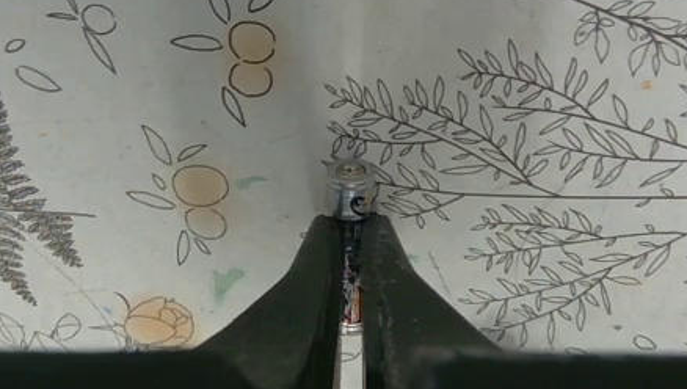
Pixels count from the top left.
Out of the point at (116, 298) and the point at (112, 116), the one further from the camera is the point at (116, 298).
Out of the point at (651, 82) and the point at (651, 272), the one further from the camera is the point at (651, 272).
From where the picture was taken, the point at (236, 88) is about 141 mm away.
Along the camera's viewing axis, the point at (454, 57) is 133 mm out.
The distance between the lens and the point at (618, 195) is 145 mm.
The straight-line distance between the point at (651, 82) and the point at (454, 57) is 40 mm.
